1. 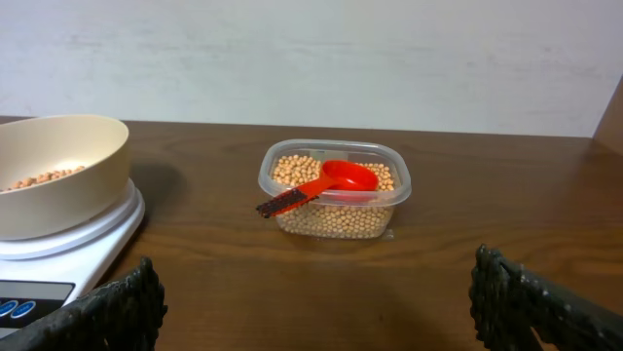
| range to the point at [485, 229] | 372 mm |
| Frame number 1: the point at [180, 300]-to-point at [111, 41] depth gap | 261 mm |
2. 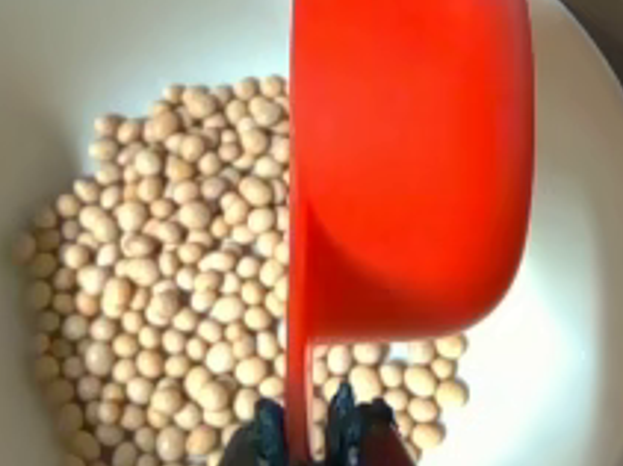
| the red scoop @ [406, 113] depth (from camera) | 95 mm |
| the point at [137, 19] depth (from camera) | 236 mm |
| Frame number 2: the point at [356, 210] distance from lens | 95 mm |
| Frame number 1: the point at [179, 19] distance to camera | 523 mm |
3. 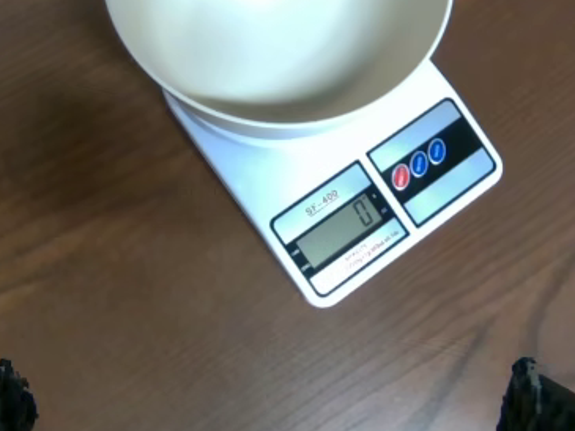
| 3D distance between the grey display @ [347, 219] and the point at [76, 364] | 180 mm |
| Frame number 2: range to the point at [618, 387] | 178 mm |
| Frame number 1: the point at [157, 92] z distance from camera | 588 mm |
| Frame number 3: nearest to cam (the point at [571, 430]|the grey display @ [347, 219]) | the point at [571, 430] |
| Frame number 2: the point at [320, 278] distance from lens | 97 mm |
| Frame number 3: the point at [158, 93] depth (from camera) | 330 mm |
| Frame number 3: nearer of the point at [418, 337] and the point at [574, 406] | the point at [574, 406] |
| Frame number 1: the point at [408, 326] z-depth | 263 mm |
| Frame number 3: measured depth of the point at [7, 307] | 295 mm |
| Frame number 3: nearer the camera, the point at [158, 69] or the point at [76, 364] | the point at [158, 69] |
